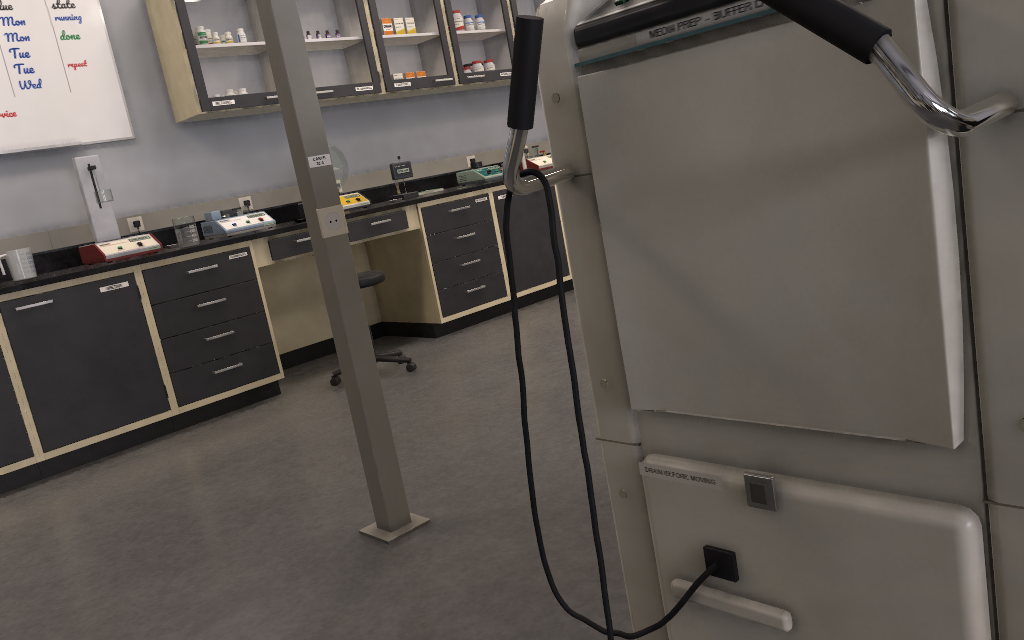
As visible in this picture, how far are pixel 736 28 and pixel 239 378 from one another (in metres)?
3.807

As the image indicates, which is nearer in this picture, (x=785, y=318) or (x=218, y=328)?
(x=785, y=318)

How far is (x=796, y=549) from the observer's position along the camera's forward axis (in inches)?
44.83

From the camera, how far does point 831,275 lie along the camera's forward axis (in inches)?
39.45

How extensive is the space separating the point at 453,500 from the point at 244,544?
26.56 inches

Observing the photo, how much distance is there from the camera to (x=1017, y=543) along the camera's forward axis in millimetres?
948

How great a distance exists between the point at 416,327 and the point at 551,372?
1.666 meters

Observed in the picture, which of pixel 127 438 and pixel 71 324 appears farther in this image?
pixel 127 438

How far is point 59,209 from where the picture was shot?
4.439 meters

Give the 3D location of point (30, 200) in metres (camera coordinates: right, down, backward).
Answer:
(-2.477, -0.615, -4.347)

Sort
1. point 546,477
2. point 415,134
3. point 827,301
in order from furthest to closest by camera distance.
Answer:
1. point 415,134
2. point 546,477
3. point 827,301

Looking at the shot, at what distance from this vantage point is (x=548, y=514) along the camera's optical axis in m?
2.482

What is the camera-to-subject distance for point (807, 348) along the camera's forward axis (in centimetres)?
105.2

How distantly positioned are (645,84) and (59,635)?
2177 mm

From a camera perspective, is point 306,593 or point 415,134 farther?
point 415,134

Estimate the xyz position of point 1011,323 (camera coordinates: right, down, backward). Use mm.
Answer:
(527, 4, -892)

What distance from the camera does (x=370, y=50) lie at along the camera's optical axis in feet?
17.432

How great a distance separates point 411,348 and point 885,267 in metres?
4.370

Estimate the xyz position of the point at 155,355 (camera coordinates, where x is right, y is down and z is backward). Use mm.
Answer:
(-1727, 172, -4092)

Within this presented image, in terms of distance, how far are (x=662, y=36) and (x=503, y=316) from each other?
4579mm

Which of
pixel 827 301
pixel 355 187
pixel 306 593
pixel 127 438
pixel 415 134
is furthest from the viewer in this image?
pixel 415 134

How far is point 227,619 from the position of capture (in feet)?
7.262

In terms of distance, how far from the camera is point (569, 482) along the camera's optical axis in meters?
2.687
